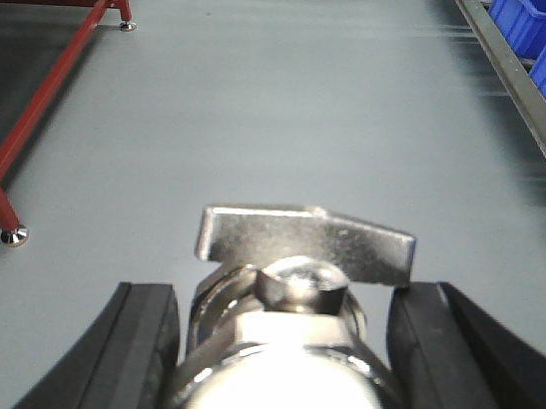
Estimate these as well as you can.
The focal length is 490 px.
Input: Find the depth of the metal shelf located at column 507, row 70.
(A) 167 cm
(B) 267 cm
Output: (A)
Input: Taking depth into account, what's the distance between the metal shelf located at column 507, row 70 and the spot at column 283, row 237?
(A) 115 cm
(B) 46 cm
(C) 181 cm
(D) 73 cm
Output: (C)
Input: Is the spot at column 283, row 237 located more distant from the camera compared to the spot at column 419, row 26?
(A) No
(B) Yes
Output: (A)
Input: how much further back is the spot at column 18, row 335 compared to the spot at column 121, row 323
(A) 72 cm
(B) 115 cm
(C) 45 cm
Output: (B)
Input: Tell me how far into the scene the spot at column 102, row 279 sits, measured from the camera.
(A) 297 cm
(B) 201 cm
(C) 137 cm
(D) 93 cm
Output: (C)
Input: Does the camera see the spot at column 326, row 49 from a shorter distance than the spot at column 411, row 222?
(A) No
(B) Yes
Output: (A)
